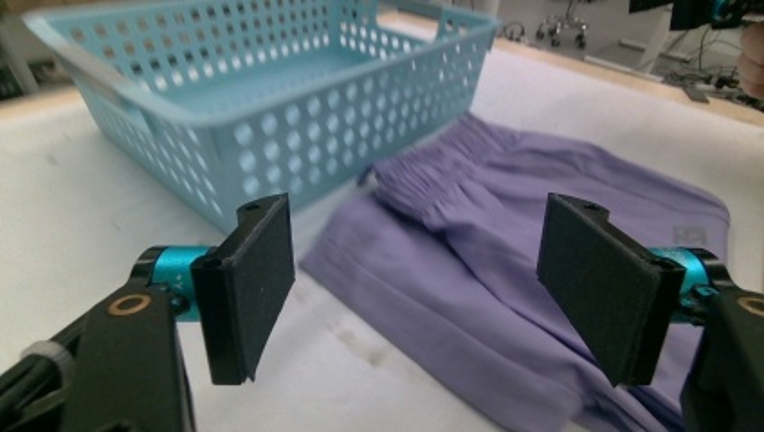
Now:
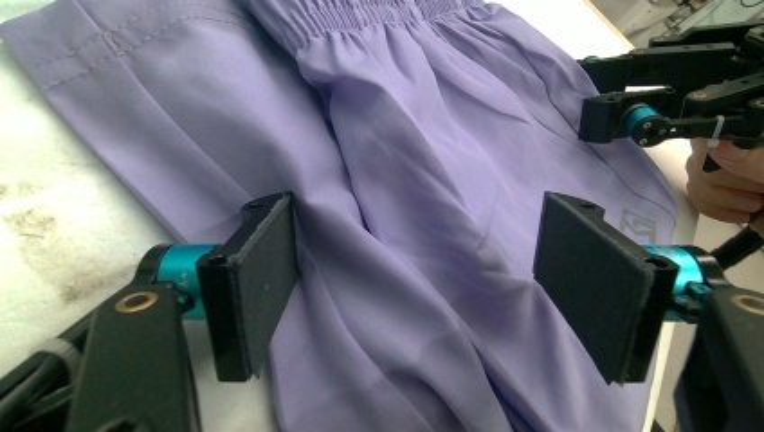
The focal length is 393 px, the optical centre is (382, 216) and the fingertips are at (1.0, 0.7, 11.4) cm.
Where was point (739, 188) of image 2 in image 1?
out of view
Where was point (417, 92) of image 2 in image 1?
[489, 213]
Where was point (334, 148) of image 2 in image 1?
[458, 261]
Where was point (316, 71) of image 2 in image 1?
[436, 226]
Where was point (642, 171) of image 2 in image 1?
[680, 194]
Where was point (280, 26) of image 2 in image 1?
[409, 210]
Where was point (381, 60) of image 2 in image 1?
[464, 205]
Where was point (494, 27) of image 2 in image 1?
[522, 148]
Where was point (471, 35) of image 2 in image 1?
[509, 160]
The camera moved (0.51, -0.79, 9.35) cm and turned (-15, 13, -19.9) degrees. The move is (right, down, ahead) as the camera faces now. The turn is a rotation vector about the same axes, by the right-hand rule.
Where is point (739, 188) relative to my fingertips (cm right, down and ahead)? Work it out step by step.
In image 1: out of view, so can't triangulate
Depth ≈ 22.6 cm
Right of the camera ≈ 20.8 cm
Down from the camera ≈ -1.6 cm
From the fingertips = (right, down, depth) − fingertips = (20.8, -1.6, 22.6) − (1.0, 0.7, 11.4) = (19.8, -2.3, 11.2) cm
If I closed now, would that point be between the fingertips? no
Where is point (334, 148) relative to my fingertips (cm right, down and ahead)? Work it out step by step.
In image 1: (458, 261)
Lens distortion: small
Corrected for the turn = (458, 261) rotated by (15, -13, 19.9) degrees = (367, 167)
Disparity in x = 367 − 334 = 33 px
Pixels from centre = 367 − 382 = -15 px
Depth = (focal length × move right − pixels from centre × move ahead) ÷ disparity = (393 × 0.51 − (-15) × 9.35) ÷ 33 = (200.43 − (-140.25)) ÷ 33 = 340.68 ÷ 33 = 10.3 cm
Right of the camera = (x − centre x) × depth ÷ focal length = (334 − 382) × 10.3 ÷ 393 = -1.3 cm
Down from the camera = (y − centre y) × depth ÷ focal length = (148 − 216) × 10.3 ÷ 393 = -1.8 cm
From the fingertips = (right, down, depth) − fingertips = (-1.3, -1.8, 10.3) − (1.0, 0.7, 11.4) = (-2.3, -2.5, -1.1) cm
If I closed now, would that point be between the fingertips? no
